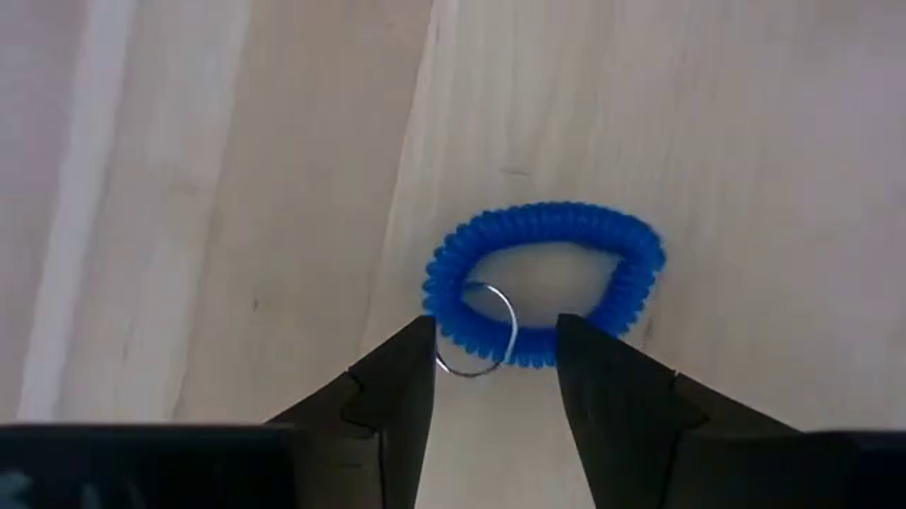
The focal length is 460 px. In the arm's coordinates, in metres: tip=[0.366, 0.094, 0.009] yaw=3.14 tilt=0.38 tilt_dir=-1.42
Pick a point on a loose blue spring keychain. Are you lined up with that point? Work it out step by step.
Loose blue spring keychain: pixel (545, 284)
Going straight down, the gripper lands at: (499, 336)
Offset right in the image ≈ 0.012 m
Offset up in the image ≈ 0.013 m
Image right, in the arm's axes = (cos(yaw), sin(yaw)) = (cos(3.14), sin(3.14)) = (-1.000, 0.002)
Image up, in the arm's axes = (-sin(yaw), cos(yaw)) = (-0.002, -1.000)
Move = offset right × image right + offset up × image up = 0.012 × (-1.000, 0.002) + 0.013 × (-0.002, -1.000) = (-0.012, -0.013) m
Target = tip + move = (0.366, 0.094) + (-0.012, -0.013) = (0.354, 0.081) m
Distance to move = √((-0.012)² + (-0.013)²) = 0.018 m
Lined up (within 0.02 m)? 0.018 < 0.02, so yes
